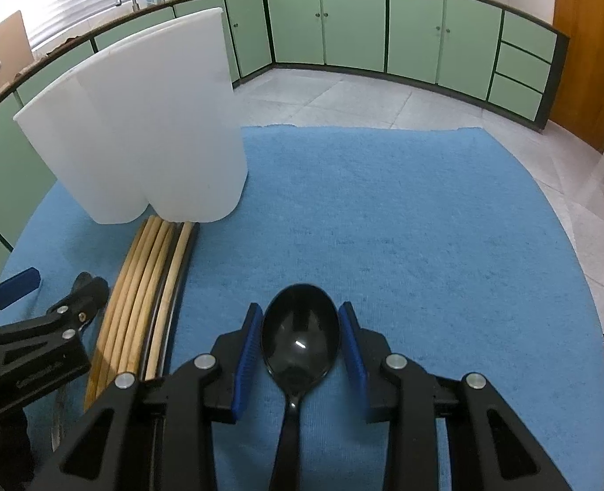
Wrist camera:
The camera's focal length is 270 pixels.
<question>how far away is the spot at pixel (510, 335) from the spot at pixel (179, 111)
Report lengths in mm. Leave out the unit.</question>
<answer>199</answer>
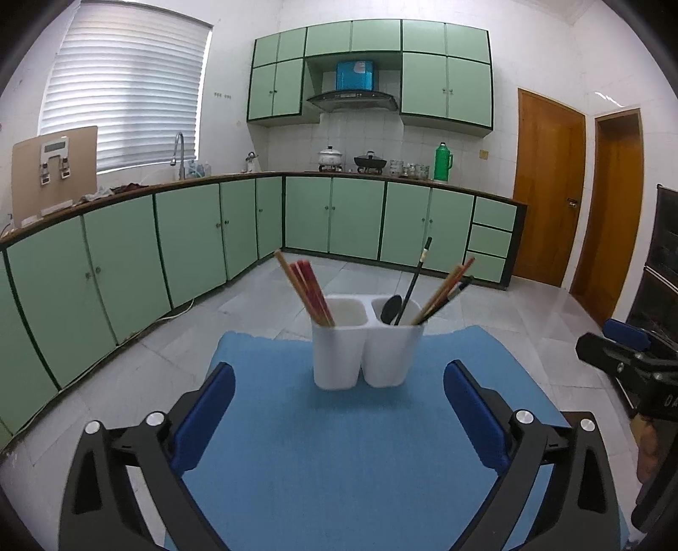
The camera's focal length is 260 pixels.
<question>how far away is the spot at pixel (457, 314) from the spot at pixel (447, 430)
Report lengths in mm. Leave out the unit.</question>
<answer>1448</answer>
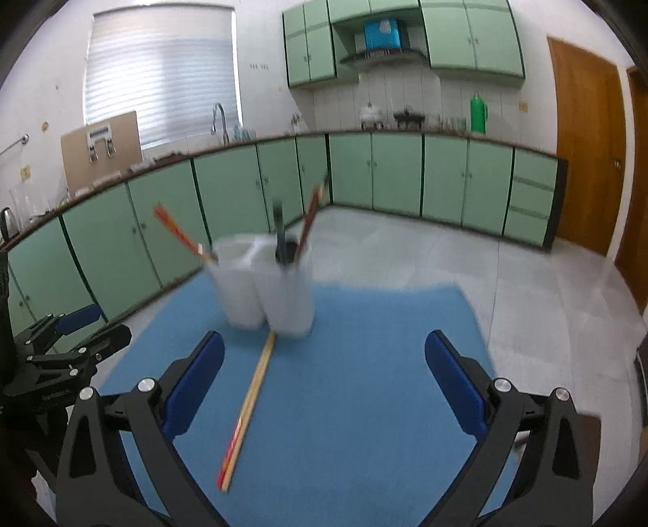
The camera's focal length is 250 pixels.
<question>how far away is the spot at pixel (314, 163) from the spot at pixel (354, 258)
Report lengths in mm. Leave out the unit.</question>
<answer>1111</answer>
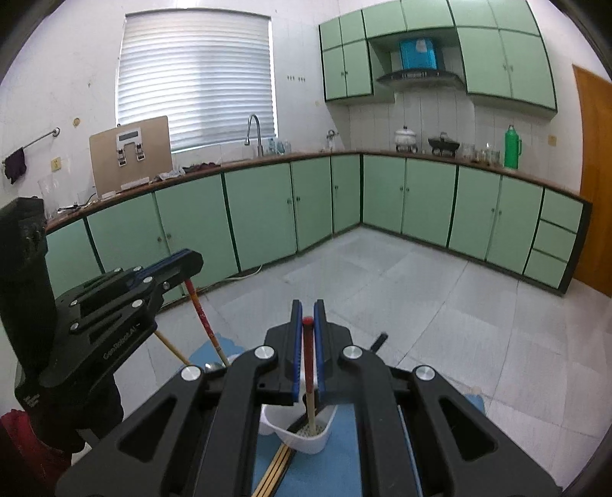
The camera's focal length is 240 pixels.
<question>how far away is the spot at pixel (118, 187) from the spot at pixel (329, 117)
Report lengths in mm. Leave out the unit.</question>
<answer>2252</answer>
